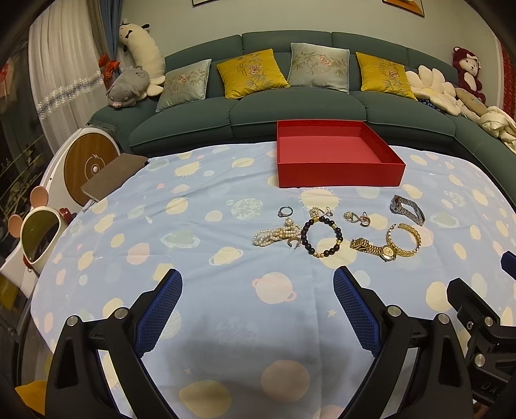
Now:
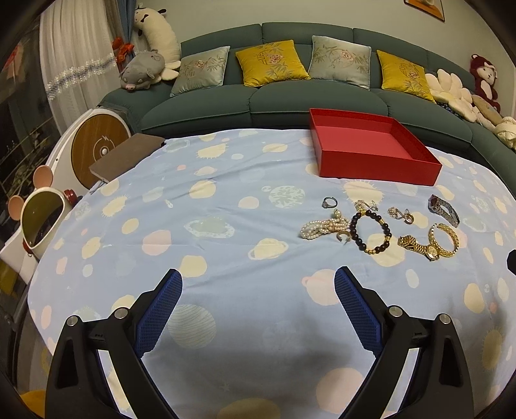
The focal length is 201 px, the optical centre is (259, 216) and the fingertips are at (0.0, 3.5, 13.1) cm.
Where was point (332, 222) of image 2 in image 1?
[282, 230]
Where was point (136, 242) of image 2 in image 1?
[122, 254]
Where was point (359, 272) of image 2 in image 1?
[306, 275]
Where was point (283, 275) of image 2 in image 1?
[237, 277]
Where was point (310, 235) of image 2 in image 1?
[263, 243]
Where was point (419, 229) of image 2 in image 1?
[375, 231]
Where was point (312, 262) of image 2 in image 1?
[263, 266]
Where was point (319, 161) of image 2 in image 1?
[278, 174]
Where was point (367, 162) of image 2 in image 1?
[323, 170]
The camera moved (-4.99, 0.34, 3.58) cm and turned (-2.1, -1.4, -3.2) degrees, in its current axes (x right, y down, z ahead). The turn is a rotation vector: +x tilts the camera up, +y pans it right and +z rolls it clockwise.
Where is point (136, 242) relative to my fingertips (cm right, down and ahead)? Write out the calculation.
Same point in image 1: (122, 254)
Lens distortion: too large to triangulate
Depth by eye ~ 24.8 cm
Right of the camera ~ -17.7 cm
Down from the camera ~ 3.7 cm
From the fingertips = (right, down, depth) - fingertips = (-17.7, 3.7, 24.8) - (0.0, 3.5, 13.1) = (-17.7, 0.2, 11.7) cm
Between the fingers? no
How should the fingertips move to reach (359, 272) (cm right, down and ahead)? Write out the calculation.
Same point in image 1: (306, 275)
Lens distortion: too large to triangulate
Depth by eye ~ 18.8 cm
Right of the camera ~ 10.7 cm
Down from the camera ~ 6.0 cm
From the fingertips = (right, down, depth) - fingertips = (10.7, 6.0, 18.8) - (0.0, 3.5, 13.1) = (10.7, 2.5, 5.7) cm
Between the fingers? no
